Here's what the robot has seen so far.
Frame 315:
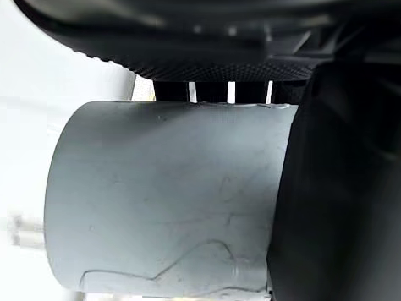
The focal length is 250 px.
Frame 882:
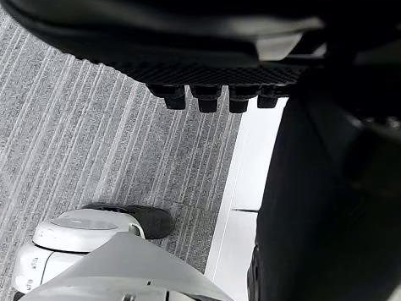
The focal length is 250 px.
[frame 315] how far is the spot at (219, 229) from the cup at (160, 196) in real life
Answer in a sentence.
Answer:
The spot at (219, 229) lies at a distance from the cup at (160, 196) of about 1.9 cm.
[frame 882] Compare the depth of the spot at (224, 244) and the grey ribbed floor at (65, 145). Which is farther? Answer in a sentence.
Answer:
Measured from the camera, the farther of the spot at (224, 244) and the grey ribbed floor at (65, 145) is the grey ribbed floor at (65, 145).
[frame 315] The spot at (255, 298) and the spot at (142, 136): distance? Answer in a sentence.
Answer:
The distance from the spot at (255, 298) to the spot at (142, 136) is 5.8 cm.
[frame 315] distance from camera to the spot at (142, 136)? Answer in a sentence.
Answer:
Looking through the camera, the spot at (142, 136) is about 8.1 cm away.
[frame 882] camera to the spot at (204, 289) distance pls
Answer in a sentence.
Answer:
The camera sees the spot at (204, 289) at a depth of 11.1 cm.
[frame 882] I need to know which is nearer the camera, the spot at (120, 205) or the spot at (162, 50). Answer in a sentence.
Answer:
Depth-wise, of the spot at (120, 205) and the spot at (162, 50), the nearer is the spot at (162, 50).
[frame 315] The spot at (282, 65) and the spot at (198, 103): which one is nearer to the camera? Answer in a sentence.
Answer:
Of the spot at (282, 65) and the spot at (198, 103), the shallower in depth is the spot at (282, 65).
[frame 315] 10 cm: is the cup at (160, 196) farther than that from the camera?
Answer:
No.
